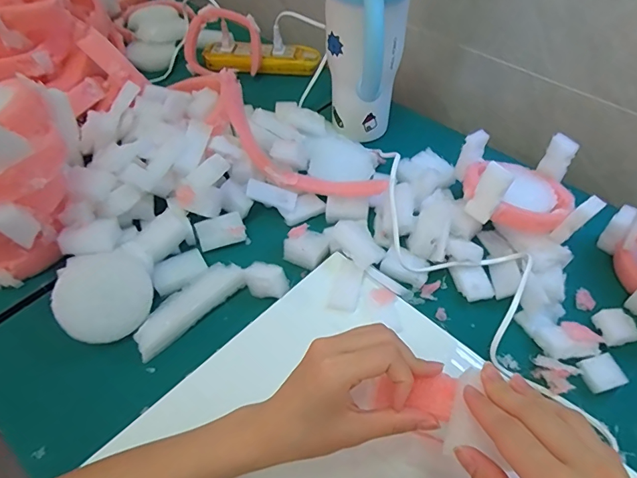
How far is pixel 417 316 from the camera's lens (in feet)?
1.40

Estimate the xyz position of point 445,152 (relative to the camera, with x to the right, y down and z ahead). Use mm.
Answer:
(180, -122, 624)

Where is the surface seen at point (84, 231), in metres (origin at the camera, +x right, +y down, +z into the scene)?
(-0.234, -0.007, 0.459)

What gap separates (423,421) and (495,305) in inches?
8.17

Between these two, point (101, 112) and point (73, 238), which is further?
point (101, 112)

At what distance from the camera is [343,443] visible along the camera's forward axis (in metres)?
0.27

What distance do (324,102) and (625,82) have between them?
391 mm

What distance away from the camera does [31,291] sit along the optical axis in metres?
0.46

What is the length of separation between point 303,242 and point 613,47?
1.499 feet

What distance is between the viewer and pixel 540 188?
0.48 meters

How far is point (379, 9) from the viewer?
42.8 cm

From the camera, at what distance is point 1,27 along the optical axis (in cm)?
50.6

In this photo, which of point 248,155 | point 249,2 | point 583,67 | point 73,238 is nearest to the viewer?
point 73,238

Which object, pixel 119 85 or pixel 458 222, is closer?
pixel 458 222

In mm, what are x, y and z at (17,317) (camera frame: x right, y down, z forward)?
(-292, 77, 446)

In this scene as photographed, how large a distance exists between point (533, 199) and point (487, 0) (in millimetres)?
320

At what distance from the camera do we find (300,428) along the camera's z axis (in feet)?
0.88

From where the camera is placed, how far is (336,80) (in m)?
0.54

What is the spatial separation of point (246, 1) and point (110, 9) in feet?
0.96

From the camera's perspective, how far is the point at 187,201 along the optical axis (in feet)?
1.61

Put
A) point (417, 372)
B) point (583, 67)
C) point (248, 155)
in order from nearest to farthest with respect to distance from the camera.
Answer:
point (417, 372) < point (248, 155) < point (583, 67)

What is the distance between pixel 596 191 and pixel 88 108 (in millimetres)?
704

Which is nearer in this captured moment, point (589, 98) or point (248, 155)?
point (248, 155)
